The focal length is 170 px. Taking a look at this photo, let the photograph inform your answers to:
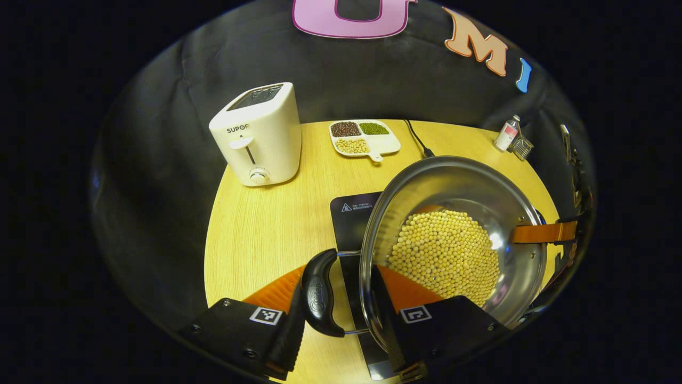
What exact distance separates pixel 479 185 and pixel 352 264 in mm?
197

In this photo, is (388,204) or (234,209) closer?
(388,204)

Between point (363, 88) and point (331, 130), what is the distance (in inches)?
6.20

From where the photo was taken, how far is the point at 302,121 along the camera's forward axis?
425 millimetres

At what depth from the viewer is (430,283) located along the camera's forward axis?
0.147 metres

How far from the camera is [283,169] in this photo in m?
0.273

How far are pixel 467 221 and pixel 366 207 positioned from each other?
149 millimetres

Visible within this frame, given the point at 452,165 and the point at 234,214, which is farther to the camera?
the point at 234,214

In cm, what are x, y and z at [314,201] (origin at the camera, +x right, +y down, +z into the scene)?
(-4.4, 1.2, 27.0)

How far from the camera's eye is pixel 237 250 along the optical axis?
0.682 ft

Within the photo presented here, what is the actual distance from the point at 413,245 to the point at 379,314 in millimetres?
115

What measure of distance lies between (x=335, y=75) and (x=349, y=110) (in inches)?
4.80

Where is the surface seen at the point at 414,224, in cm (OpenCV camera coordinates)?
(8.5, 3.9, 18.3)

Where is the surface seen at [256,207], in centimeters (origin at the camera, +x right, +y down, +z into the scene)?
(-14.3, 2.2, 25.7)

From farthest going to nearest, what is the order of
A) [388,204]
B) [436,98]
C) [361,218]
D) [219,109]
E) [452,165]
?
[436,98]
[219,109]
[361,218]
[452,165]
[388,204]

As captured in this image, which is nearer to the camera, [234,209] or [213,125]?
[213,125]

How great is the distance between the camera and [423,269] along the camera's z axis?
0.156 meters

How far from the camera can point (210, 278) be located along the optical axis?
0.168 meters

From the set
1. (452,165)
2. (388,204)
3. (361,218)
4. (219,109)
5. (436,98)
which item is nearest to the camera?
(388,204)

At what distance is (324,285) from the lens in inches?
4.11

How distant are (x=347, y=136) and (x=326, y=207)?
0.668 feet

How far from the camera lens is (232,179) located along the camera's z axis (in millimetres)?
293

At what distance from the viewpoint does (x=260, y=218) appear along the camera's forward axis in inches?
9.65
